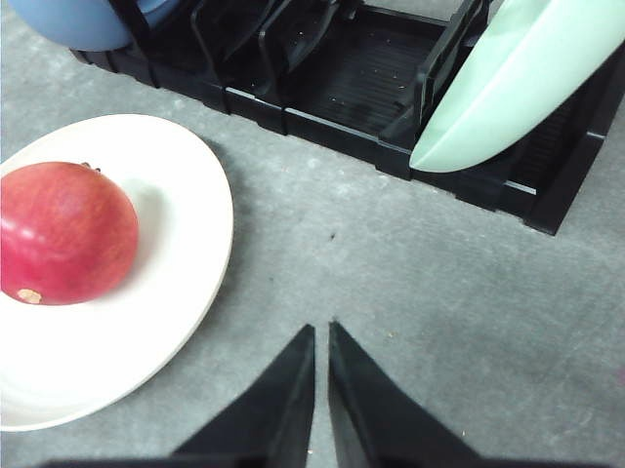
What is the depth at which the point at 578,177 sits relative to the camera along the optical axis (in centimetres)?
19.2

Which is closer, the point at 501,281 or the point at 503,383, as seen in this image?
the point at 503,383

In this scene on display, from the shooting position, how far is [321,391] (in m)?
0.218

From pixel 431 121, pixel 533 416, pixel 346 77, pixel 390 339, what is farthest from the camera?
pixel 346 77

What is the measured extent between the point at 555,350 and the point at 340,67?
22.1 centimetres

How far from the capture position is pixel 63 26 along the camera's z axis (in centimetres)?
28.6

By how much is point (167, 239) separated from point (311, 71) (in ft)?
0.491

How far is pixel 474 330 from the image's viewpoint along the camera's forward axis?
217 millimetres

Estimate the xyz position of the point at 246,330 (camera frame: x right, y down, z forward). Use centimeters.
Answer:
(-4.1, 5.3, 24.1)

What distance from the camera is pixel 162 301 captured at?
10.10 inches

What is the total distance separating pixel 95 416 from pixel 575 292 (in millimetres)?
255

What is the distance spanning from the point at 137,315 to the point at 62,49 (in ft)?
0.927

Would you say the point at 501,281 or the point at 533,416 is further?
the point at 501,281

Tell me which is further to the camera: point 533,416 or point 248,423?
point 533,416

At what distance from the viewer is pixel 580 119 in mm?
180

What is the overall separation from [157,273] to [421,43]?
0.754 ft

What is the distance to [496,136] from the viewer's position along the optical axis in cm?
15.1

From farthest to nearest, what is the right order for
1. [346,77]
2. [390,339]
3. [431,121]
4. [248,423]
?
1. [346,77]
2. [431,121]
3. [390,339]
4. [248,423]

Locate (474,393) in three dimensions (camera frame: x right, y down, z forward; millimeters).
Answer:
(71, 74, 205)

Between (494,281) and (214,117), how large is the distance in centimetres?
22.0

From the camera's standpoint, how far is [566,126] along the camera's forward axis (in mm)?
193

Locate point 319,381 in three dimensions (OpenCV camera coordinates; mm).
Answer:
(-1, 75, 221)

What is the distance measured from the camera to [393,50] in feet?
1.003
